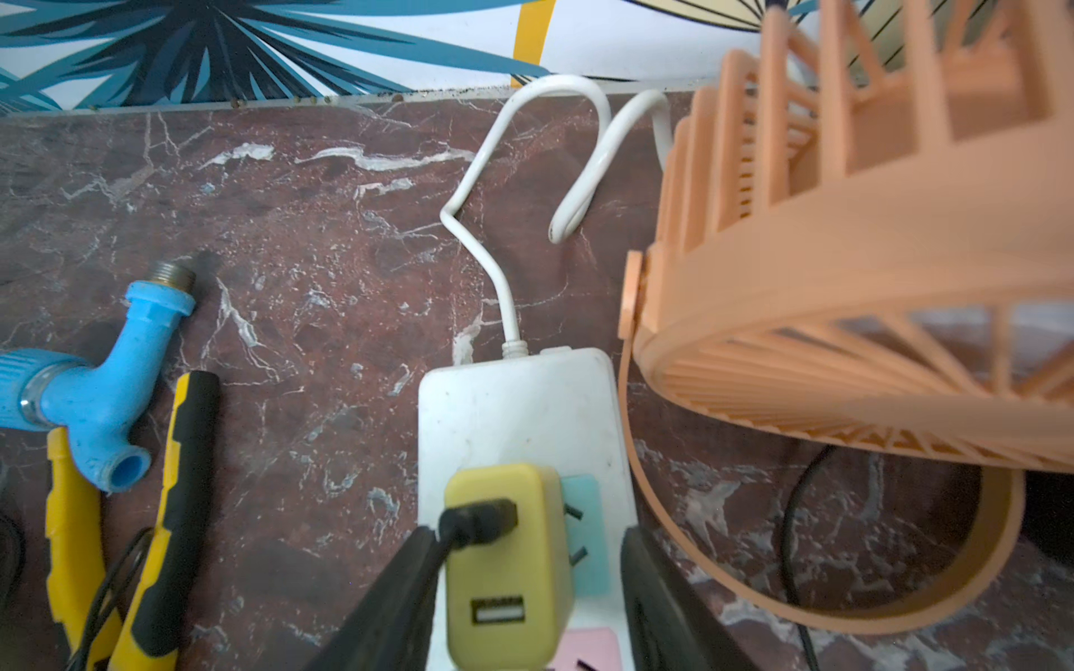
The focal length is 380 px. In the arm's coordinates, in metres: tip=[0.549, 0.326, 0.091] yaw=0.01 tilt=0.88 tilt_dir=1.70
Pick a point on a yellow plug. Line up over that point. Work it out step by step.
Yellow plug: pixel (509, 579)
Spot straight below the gripper: (530, 546)
Offset right in the picture ≈ -0.004 m
Offset up in the picture ≈ -0.005 m
Picture right, in the arm's axes = (cos(yaw), sin(yaw)) = (cos(0.01), sin(0.01)) = (1.000, 0.010)
Picture up, in the arm's axes = (-sin(yaw), cos(yaw)) = (-0.010, 1.000)
Move = offset right · picture right + offset up · picture up = -0.004 · (1.000, 0.010) + (-0.005) · (-0.010, 1.000) = (-0.004, -0.005) m
Target = tip + move = (0.549, 0.326) + (-0.004, -0.005) = (0.545, 0.321) m
Length of the move = √((-0.004)² + (-0.005)²) = 0.006 m
Lined up before the move (within 0.02 m)? 0.006 < 0.02, so yes
